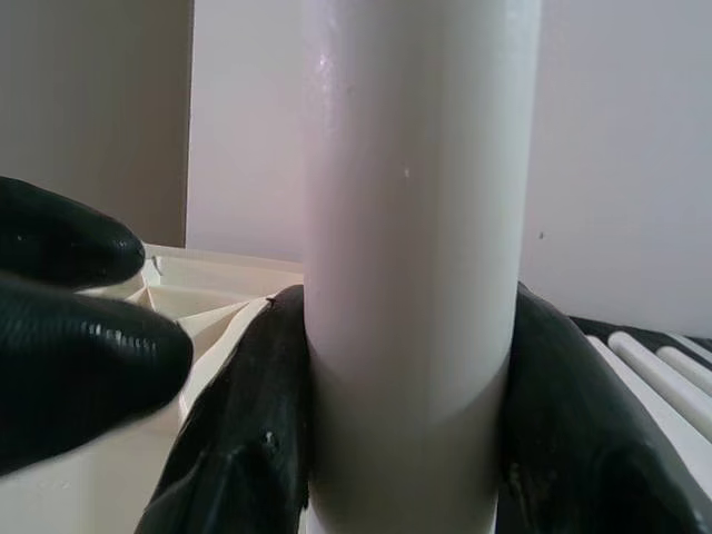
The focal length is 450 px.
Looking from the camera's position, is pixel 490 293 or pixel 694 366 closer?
pixel 490 293

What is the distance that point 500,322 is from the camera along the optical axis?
0.063 metres

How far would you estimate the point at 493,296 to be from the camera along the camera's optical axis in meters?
0.061

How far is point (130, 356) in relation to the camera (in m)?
0.069

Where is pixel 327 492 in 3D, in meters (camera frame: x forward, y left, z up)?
(0.071, 0.005, -0.037)

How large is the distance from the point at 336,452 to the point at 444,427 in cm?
1.7

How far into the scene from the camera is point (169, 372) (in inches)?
2.76

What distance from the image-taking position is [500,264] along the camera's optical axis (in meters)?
0.061

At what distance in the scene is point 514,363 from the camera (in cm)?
6.6

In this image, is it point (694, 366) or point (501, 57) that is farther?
point (694, 366)

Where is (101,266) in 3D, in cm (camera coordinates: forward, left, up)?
(12.5, 7.2, -0.2)

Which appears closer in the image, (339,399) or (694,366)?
(339,399)

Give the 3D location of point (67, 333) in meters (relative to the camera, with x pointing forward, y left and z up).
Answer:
(0.064, 0.042, -0.011)

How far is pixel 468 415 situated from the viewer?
63 millimetres

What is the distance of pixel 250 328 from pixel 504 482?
0.047 meters

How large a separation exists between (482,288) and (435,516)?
0.036 m

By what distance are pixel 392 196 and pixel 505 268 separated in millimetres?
19

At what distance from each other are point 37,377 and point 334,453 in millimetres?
43

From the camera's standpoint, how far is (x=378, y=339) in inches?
2.37

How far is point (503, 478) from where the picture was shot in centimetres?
6.9

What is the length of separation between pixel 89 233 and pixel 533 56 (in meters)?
0.118
